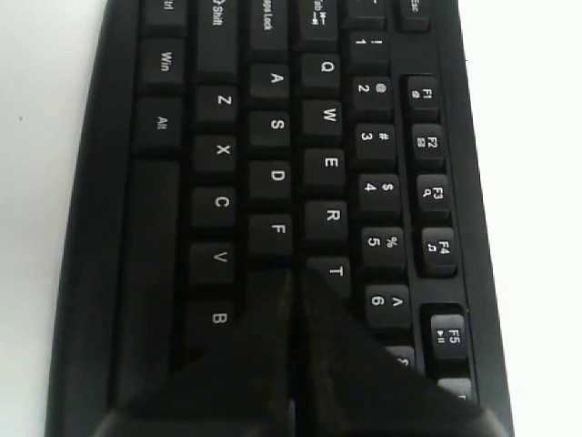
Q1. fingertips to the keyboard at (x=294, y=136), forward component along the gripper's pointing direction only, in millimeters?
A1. 55 mm

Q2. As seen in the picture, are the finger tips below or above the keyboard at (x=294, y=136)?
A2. below

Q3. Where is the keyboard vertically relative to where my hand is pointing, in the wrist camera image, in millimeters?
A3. 40 mm up

